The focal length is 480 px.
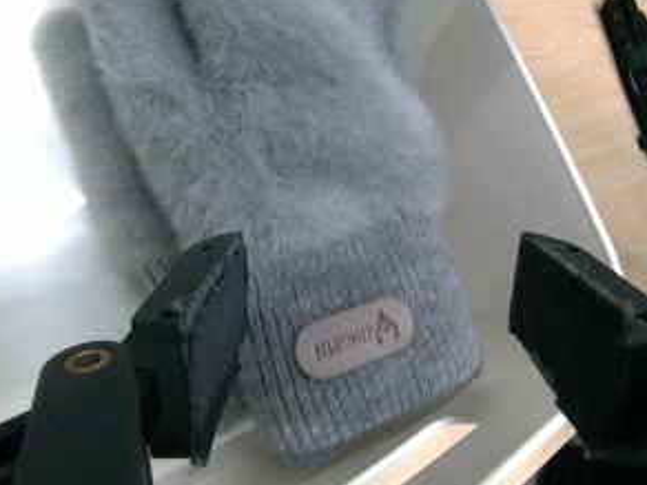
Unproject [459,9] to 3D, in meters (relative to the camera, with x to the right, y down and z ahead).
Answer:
(0.053, -0.090, 0.182)

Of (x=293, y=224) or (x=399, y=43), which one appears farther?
(x=399, y=43)

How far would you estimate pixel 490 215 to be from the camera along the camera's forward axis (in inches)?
7.43

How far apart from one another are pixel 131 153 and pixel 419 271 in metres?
0.121

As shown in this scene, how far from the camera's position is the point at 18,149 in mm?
181

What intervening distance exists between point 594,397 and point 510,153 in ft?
0.401

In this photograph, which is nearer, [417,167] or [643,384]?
[643,384]

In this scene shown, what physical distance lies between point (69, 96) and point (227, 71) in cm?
7.5

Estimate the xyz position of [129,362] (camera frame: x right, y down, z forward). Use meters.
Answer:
(-0.026, 0.016, 0.065)

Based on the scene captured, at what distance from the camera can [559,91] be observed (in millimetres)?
355

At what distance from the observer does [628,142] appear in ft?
1.235

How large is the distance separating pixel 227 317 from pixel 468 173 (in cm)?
13.6

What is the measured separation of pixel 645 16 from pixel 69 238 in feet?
1.847

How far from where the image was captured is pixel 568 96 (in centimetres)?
35.8

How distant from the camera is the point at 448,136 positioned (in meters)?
0.197

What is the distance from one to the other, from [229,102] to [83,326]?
0.094m

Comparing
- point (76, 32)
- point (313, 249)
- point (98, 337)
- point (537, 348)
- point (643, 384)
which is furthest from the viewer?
point (76, 32)

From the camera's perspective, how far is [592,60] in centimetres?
39.3

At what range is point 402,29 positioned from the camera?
0.614 ft

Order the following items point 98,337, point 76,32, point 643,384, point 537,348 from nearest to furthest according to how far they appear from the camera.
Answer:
point 643,384 < point 537,348 < point 98,337 < point 76,32

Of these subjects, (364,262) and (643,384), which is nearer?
(643,384)

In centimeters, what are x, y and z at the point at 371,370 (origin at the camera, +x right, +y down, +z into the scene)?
(1.5, 4.0, 15.1)

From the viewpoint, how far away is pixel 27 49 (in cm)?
19.3
